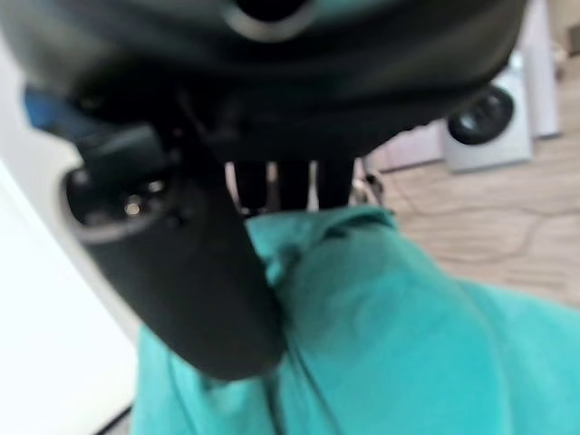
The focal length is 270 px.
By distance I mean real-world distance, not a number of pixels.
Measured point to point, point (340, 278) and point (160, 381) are 0.065m apart.
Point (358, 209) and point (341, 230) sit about 0.011m from each other.
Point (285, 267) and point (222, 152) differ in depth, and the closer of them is point (222, 152).
